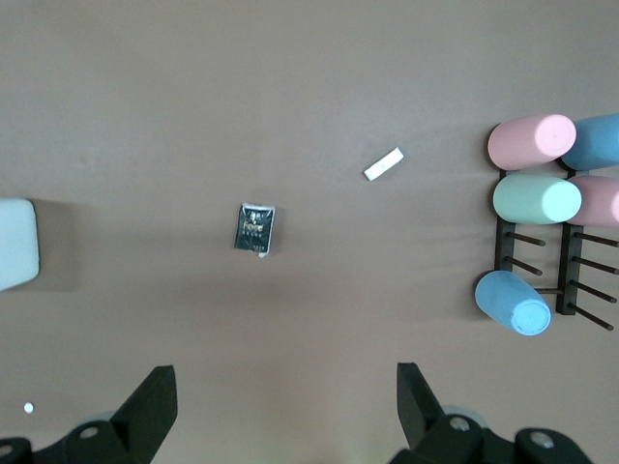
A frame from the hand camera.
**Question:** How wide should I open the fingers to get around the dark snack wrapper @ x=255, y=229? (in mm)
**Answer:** 55 mm

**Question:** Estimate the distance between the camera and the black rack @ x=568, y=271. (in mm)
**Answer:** 598 mm

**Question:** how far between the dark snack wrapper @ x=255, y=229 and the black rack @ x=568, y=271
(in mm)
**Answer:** 507 mm

